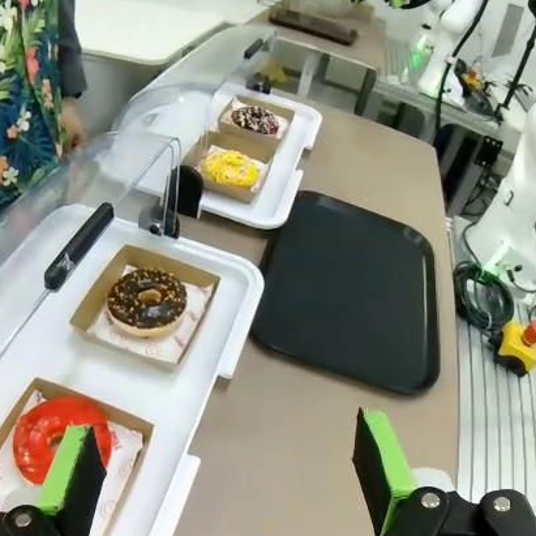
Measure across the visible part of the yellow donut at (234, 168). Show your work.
Real size ≈ 9.1 cm
Edge pixels: (203, 163), (258, 172)
Size in pixels = √((258 − 203)² + (172 − 163)²) = 56 px
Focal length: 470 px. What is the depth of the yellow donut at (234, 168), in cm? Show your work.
Distance from the camera = focal length × real size ÷ size in pixels = 470 × 9.1 ÷ 56 = 76.4 cm
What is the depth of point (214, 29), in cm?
139.2
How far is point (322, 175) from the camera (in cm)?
83.2
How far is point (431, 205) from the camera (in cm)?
82.8
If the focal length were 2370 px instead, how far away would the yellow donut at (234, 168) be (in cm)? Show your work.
Distance from the camera = focal length × real size ÷ size in pixels = 2370 × 9.1 ÷ 56 = 385.1 cm
